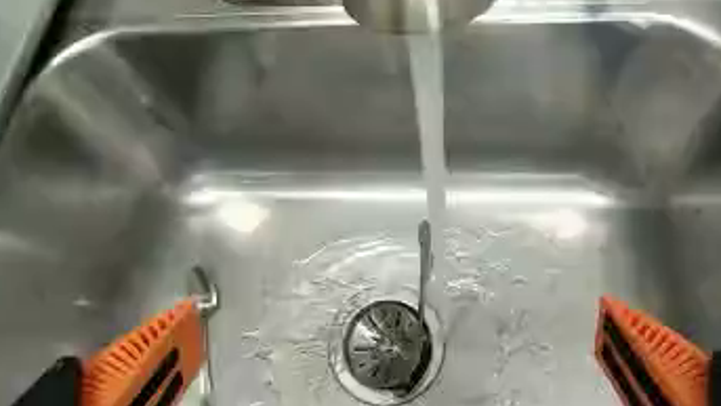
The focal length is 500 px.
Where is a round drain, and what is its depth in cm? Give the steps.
Location: (387, 354)
Endpoints: (358, 398), (415, 313)
Span in the image = sqrt((415 - 358)^2 + (398 - 313)^2) = 102 px
Actual span: about 9.7 cm
Depth = focal length * actual span / span in the image = 500 * 9.7 / 102 = 47.5 cm
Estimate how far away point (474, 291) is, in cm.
50.4
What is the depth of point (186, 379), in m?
0.175
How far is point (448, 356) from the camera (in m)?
0.483
